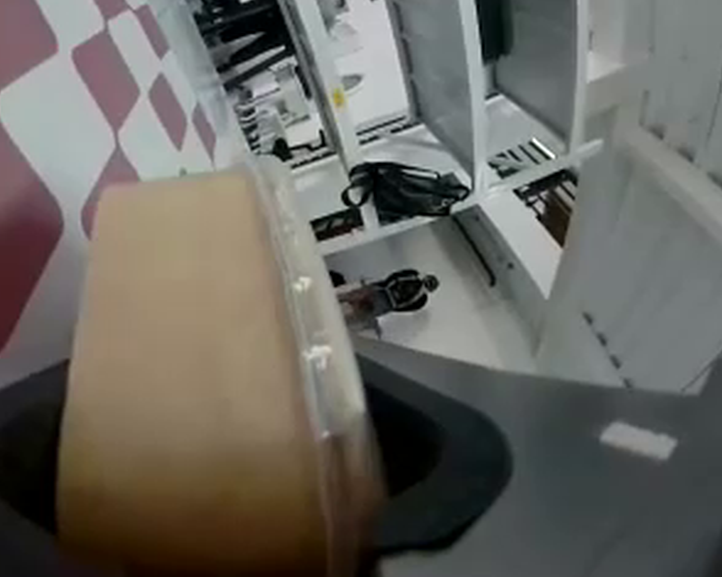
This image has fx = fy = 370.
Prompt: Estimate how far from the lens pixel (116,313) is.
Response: 60 mm

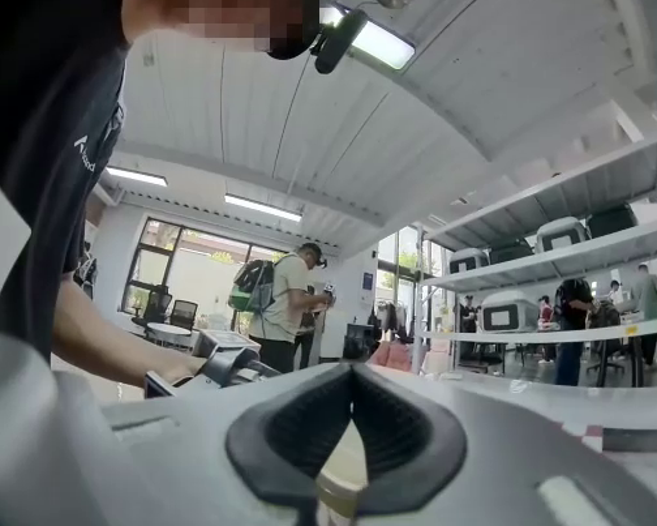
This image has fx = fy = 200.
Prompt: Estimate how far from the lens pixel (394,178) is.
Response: 2580 mm

